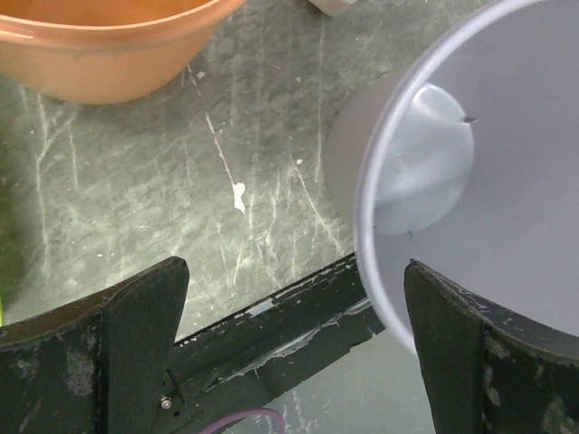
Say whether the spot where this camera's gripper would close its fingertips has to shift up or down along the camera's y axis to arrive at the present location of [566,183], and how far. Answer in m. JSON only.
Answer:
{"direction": "up", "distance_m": 0.046}

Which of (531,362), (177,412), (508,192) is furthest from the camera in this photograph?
(177,412)

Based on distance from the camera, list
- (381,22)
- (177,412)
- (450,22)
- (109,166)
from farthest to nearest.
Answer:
(450,22) > (381,22) > (177,412) > (109,166)

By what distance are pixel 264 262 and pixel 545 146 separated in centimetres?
30.4

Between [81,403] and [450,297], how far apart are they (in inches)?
3.50

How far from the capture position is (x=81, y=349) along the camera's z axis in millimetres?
83

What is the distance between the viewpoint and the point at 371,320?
516mm

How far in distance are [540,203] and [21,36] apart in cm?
36.3

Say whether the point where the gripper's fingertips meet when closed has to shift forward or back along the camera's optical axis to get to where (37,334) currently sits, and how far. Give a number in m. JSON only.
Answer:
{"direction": "back", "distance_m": 0.071}

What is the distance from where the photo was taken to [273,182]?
1.487 feet

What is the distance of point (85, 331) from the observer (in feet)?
0.279

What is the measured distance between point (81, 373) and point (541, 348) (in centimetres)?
9.0

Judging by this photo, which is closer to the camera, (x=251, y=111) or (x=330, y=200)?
(x=251, y=111)

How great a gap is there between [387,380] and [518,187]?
33.0 cm

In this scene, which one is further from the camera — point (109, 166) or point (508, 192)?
point (109, 166)

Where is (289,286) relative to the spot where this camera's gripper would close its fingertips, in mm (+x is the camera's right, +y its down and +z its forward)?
(-2, 65, 323)

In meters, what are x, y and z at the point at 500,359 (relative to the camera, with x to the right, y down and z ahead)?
(0.040, 0.027, 0.071)

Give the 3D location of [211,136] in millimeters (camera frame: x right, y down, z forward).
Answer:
(-83, -85, 422)

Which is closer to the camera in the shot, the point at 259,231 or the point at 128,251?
the point at 128,251

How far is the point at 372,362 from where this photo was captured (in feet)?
1.712

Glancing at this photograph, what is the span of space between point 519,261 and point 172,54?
307mm

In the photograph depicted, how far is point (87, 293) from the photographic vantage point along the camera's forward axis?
389 mm

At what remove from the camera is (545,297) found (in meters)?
0.286

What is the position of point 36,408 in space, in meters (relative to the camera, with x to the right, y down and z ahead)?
(-0.044, 0.034, 0.070)

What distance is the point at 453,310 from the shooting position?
95mm

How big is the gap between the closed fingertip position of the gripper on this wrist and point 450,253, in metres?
0.250

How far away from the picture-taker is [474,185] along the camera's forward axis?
37.7 centimetres
